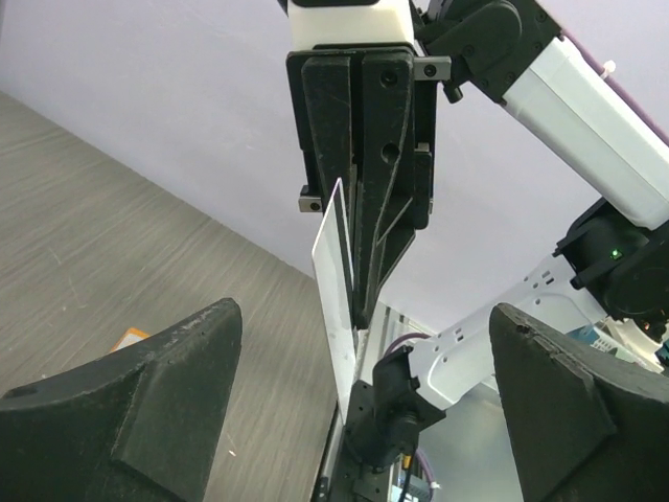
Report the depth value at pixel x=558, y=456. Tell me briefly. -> The camera is separated from pixel x=558, y=456 by 8.9 cm.
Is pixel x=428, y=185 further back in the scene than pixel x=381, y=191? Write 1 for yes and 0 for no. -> 1
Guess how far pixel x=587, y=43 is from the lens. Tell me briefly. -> Relative to the camera, pixel x=587, y=43 sits at a depth of 55.9 cm.
